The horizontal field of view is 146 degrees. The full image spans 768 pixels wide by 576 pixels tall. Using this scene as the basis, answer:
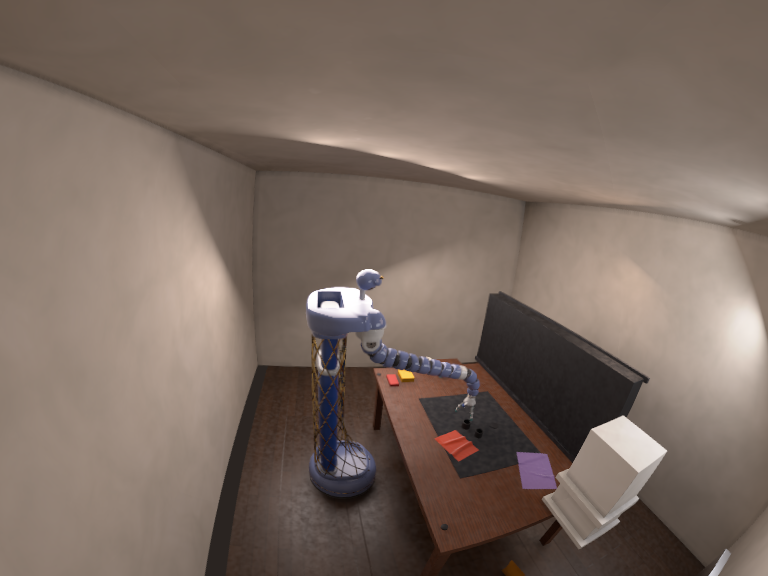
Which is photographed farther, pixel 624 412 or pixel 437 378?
pixel 437 378

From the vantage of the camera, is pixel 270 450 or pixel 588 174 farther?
pixel 270 450

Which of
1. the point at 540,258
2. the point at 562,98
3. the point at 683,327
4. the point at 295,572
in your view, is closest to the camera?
the point at 562,98

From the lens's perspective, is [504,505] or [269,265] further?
[269,265]

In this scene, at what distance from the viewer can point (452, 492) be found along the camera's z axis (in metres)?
1.452

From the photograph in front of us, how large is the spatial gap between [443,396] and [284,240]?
100.42 inches

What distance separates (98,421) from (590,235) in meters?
4.180

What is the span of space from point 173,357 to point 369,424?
7.240 ft

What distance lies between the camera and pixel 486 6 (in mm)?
334

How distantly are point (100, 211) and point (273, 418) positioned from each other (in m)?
2.754

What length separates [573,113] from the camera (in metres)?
0.695

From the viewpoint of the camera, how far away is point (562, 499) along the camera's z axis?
47.47 inches

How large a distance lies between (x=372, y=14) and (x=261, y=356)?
4.131 m

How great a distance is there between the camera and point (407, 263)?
3.941 m

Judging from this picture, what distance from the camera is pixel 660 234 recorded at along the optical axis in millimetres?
1926

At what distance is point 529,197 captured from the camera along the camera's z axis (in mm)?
3426

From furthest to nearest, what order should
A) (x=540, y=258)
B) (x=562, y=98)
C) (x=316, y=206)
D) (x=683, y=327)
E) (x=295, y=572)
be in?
1. (x=540, y=258)
2. (x=316, y=206)
3. (x=683, y=327)
4. (x=295, y=572)
5. (x=562, y=98)

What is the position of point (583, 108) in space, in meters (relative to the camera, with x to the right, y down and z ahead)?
(0.583, -0.524, 0.636)

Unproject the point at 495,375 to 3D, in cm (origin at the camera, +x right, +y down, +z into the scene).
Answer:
(110.4, 86.6, 276.5)

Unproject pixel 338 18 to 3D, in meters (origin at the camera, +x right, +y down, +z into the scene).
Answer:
(-0.089, -0.529, 0.421)

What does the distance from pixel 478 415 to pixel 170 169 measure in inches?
105.85

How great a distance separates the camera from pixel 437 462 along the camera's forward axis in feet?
5.577

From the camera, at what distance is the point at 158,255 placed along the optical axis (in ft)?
4.048
